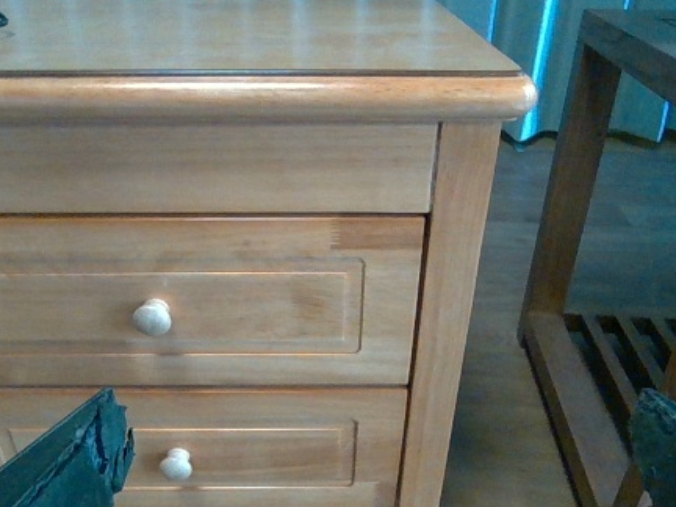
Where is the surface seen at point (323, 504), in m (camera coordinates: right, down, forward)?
(-0.013, 0.225, 0.552)

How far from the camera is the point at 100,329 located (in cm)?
43.9

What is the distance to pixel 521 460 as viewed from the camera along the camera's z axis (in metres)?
0.747

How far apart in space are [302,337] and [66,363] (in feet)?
0.583

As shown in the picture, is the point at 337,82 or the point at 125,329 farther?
the point at 125,329

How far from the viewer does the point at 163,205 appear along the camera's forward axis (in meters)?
0.389

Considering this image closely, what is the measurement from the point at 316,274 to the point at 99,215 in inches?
5.83

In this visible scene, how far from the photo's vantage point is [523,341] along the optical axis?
0.935 m

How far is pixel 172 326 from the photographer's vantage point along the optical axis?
0.441m

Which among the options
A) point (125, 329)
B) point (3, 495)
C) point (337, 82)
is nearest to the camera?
point (3, 495)

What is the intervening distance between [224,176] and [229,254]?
2.27 inches

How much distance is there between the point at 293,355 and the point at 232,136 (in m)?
0.174

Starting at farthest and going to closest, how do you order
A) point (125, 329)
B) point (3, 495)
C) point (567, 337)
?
point (567, 337) > point (125, 329) > point (3, 495)

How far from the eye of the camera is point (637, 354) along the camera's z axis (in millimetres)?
850

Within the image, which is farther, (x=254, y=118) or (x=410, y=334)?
(x=410, y=334)

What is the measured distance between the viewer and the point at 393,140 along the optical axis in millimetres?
380

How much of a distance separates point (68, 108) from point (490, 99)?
23.9 cm

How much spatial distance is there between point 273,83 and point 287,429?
28.1 centimetres

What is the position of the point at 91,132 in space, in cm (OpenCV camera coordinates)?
(-14.3, -7.1, 35.7)

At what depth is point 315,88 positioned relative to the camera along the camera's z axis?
13.90 inches

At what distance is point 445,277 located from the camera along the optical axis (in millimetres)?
436

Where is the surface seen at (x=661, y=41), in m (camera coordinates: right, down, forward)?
(0.294, -0.193, 0.578)

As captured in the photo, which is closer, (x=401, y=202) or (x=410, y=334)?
(x=401, y=202)
